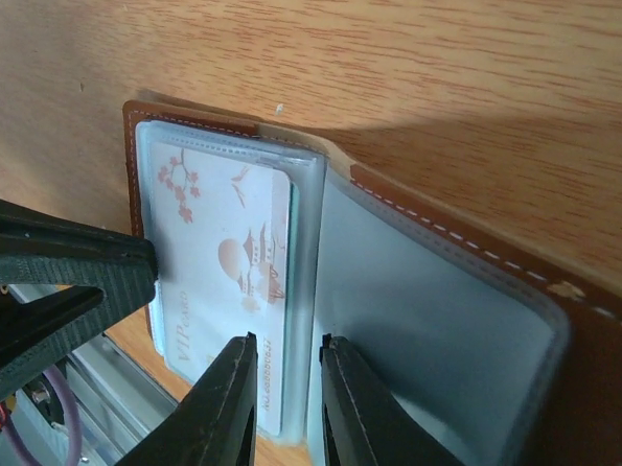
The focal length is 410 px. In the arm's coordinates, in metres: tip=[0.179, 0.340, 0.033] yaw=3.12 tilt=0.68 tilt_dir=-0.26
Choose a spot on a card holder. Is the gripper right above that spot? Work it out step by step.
Card holder: pixel (455, 313)
Where the gripper would land: (325, 329)
Gap right in the picture ≈ 0.032 m
Gap up in the picture ≈ 0.017 m
Picture right, in the arm's axes = (cos(yaw), sin(yaw)) = (cos(3.12), sin(3.12)) = (-1.000, 0.022)
Picture up, in the arm's axes = (-sin(yaw), cos(yaw)) = (-0.022, -1.000)
Move = gap right × picture right + gap up × picture up = 0.032 × (-1.000, 0.022) + 0.017 × (-0.022, -1.000) = (-0.032, -0.016) m
Target = tip + move = (0.179, 0.340) + (-0.032, -0.016) = (0.147, 0.324) m
Length of the move = √((-0.032)² + (-0.016)²) = 0.036 m
Lined up (within 0.02 m)? 0.036 ≥ 0.02, so no
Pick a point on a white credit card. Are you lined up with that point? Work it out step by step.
White credit card: pixel (219, 209)
Where the gripper would land: (325, 329)
Gap right in the picture ≈ -0.034 m
Gap up in the picture ≈ 0.027 m
Picture right, in the arm's axes = (cos(yaw), sin(yaw)) = (cos(3.12), sin(3.12)) = (-1.000, 0.022)
Picture up, in the arm's axes = (-sin(yaw), cos(yaw)) = (-0.022, -1.000)
Move = gap right × picture right + gap up × picture up = -0.034 × (-1.000, 0.022) + 0.027 × (-0.022, -1.000) = (0.033, -0.028) m
Target = tip + move = (0.179, 0.340) + (0.033, -0.028) = (0.212, 0.312) m
Length of the move = √(0.033² + (-0.028)²) = 0.043 m
Lined up (within 0.02 m)? 0.043 ≥ 0.02, so no
